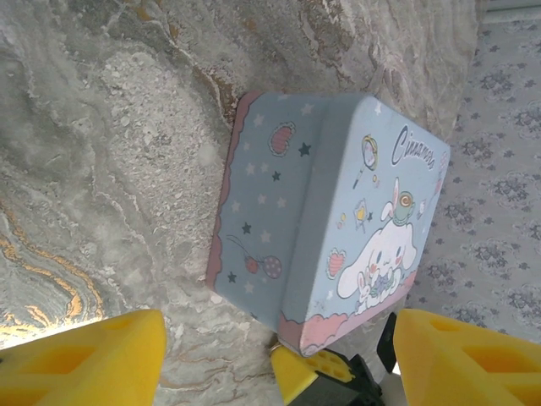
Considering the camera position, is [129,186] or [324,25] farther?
[324,25]

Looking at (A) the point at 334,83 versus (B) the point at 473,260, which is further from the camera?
(B) the point at 473,260

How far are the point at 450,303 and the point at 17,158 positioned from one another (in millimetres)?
661

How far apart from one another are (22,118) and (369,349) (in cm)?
50.8

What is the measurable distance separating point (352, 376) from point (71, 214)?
23.8cm

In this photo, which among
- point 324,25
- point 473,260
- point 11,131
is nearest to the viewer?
point 11,131

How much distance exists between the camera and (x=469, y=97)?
1.941ft

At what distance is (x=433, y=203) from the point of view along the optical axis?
26.5 centimetres

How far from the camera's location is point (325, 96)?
0.155 metres

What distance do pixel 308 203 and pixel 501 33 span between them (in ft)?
2.065

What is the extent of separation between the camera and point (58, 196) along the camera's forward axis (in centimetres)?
13.1

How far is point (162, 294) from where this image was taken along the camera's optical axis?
18.1cm

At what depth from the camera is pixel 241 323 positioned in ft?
0.791

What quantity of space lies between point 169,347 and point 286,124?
0.474ft

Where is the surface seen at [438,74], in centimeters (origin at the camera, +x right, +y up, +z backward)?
(21.0, 16.6, -42.1)

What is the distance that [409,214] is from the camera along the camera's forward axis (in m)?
0.227

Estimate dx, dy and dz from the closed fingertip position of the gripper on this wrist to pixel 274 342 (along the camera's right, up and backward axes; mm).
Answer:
(-2, -83, -189)

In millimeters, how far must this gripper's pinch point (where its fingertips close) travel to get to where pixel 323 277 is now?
66

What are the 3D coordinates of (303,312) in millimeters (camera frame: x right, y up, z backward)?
(13, -51, -154)

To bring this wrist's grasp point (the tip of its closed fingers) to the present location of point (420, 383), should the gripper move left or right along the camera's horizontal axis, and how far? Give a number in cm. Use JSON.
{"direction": "right", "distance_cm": 3.3}

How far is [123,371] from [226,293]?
12.2 cm

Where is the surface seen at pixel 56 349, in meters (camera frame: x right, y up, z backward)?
(-0.047, -0.031, -0.070)

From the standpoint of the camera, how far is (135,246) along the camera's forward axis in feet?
0.531

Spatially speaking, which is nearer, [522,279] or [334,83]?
[334,83]

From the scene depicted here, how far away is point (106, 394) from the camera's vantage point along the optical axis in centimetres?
6.4

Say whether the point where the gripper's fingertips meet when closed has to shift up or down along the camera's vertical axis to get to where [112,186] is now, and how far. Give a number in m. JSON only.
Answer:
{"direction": "up", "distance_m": 0.043}

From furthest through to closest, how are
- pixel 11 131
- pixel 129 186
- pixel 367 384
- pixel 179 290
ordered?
1. pixel 367 384
2. pixel 179 290
3. pixel 129 186
4. pixel 11 131
